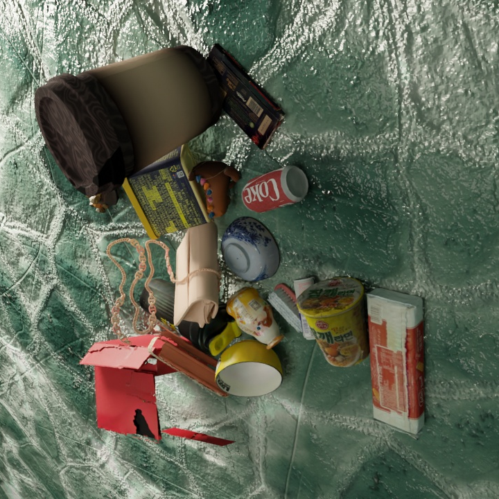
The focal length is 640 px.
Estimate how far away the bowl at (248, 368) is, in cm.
111.4
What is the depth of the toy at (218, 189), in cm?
99.1
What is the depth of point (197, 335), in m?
1.123
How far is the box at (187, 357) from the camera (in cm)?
116.8
